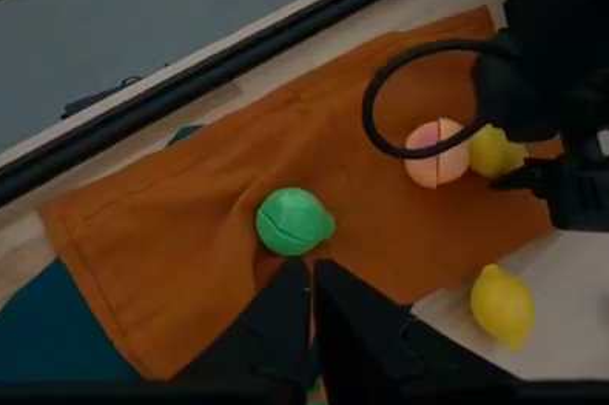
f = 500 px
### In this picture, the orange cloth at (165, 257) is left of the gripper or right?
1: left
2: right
1

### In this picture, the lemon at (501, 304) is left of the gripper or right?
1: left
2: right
2

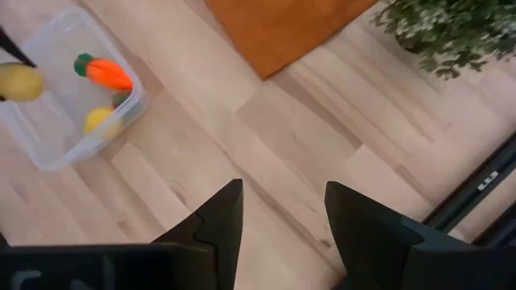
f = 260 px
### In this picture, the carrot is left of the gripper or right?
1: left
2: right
1

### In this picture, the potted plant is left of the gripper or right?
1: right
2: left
1

